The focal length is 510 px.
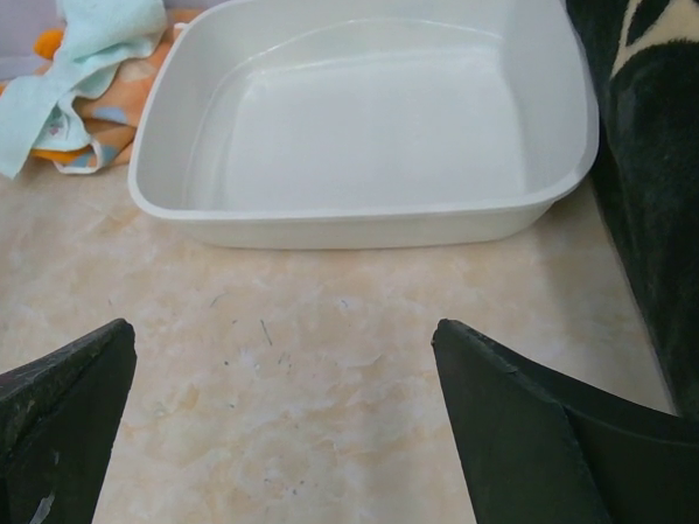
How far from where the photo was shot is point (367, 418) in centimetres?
35.3

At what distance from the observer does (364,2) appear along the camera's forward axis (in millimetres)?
494

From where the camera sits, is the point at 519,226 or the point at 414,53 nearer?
the point at 519,226

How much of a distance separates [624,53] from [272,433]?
0.32m

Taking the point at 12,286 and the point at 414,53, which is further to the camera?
the point at 414,53

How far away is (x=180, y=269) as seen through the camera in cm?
43.8

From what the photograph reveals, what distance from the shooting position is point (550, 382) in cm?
10.0

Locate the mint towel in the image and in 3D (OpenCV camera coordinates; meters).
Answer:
[86,48], at (-0.296, -0.241, 0.539)

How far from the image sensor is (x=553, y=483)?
0.09m

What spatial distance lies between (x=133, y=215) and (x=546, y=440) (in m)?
0.47

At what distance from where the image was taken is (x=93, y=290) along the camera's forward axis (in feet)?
1.44

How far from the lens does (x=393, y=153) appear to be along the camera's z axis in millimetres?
466

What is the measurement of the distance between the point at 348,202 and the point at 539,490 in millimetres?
368

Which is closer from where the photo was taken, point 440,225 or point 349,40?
point 440,225

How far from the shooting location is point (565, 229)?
0.41 metres

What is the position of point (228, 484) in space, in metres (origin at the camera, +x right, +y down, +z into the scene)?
(-0.084, 0.154, 0.341)

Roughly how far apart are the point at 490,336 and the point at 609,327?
7.9 cm

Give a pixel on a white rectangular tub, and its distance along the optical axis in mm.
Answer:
(331, 226), 367 mm

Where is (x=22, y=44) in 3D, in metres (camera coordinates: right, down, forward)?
(-0.439, -0.293, 0.633)
